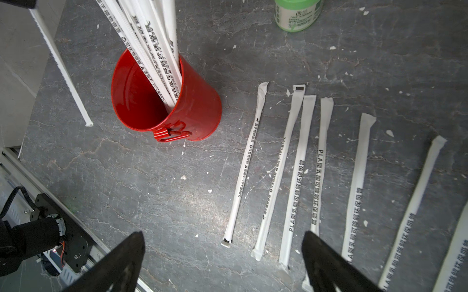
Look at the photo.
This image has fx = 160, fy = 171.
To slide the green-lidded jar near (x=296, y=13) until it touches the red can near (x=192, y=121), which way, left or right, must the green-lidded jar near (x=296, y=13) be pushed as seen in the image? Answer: Left.
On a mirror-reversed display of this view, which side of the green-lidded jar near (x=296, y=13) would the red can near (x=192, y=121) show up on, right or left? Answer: Right.
